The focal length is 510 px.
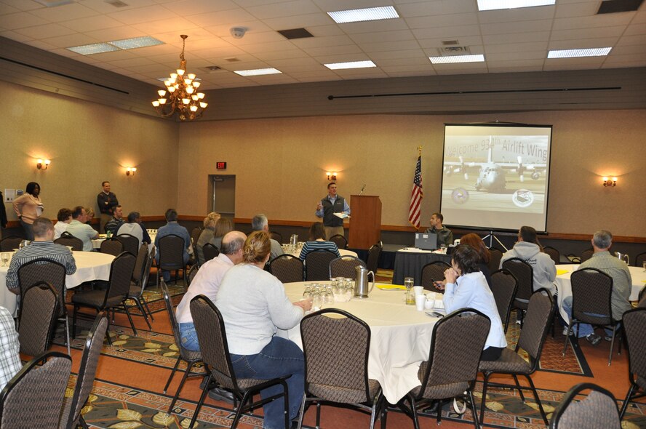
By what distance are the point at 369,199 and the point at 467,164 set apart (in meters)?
2.51

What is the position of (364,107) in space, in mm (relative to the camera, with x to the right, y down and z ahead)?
(1007, -2584, 12266)

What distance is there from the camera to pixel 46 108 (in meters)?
10.9

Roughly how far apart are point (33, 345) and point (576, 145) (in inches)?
426

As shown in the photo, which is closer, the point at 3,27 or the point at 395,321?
the point at 395,321

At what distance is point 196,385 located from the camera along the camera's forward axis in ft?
14.3

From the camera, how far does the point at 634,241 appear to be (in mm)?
10508

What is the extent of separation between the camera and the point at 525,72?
10.8 metres

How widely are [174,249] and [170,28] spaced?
12.3 ft

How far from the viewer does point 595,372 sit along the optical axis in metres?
5.09

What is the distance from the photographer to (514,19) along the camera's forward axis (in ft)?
25.1

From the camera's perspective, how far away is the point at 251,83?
43.1 ft

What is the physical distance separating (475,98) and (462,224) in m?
2.80

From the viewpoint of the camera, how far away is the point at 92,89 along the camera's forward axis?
11742 millimetres

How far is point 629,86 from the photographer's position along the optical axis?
10.2 metres

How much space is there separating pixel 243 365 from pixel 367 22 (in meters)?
6.43

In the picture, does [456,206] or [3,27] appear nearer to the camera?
[3,27]

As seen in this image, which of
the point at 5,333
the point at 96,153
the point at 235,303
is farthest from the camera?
the point at 96,153

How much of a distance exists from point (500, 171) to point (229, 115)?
7207mm

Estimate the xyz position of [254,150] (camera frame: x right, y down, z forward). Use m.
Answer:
(-1.86, -1.76, 13.95)

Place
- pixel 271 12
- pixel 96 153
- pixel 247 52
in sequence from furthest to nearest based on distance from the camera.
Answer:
pixel 96 153 → pixel 247 52 → pixel 271 12

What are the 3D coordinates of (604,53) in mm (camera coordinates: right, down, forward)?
(5106, -2919, 9227)

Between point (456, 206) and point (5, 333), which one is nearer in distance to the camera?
point (5, 333)
